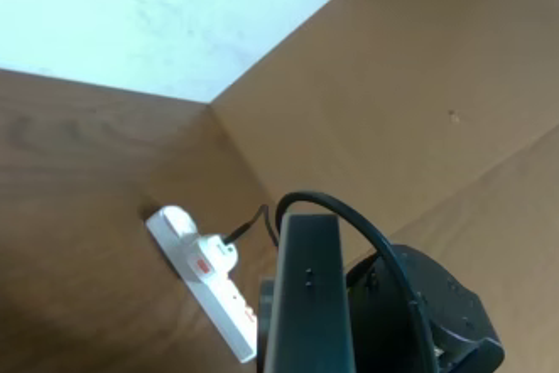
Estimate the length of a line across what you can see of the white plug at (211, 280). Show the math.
Real span ≈ 6.1 cm
Opposite edges: (193, 293), (235, 263)
Apparent span = √((235 - 193)² + (293 - 263)²) = 52 px
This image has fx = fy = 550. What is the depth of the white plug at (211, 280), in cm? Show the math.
Distance = focal length · real span / apparent span = 550 · 6.1 / 52 = 64.5 cm
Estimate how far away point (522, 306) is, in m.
0.94
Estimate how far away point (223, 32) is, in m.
0.86
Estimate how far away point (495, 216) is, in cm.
93.6
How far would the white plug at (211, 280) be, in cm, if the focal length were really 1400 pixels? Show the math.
Distance = focal length · real span / apparent span = 1400 · 6.1 / 52 = 164.2 cm
